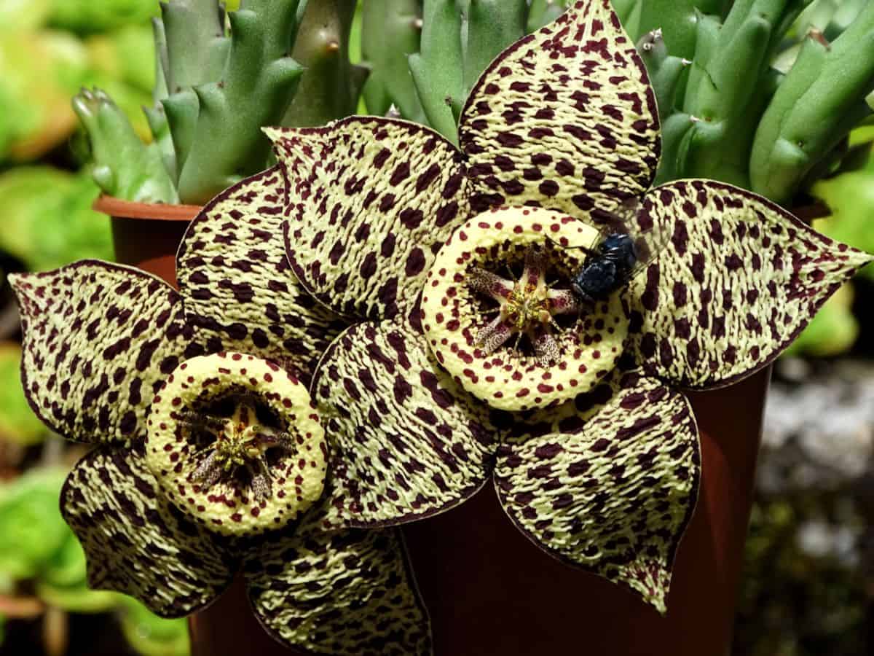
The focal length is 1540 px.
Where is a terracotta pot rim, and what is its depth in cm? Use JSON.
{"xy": [145, 209], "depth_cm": 18.0}
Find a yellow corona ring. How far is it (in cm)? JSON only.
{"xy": [520, 310], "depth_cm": 16.0}
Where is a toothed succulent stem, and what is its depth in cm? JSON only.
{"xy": [121, 152], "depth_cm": 19.6}
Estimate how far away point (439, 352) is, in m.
0.162
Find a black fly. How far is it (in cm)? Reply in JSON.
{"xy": [612, 255], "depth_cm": 15.8}
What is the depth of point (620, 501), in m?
0.163
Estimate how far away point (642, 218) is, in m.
0.163
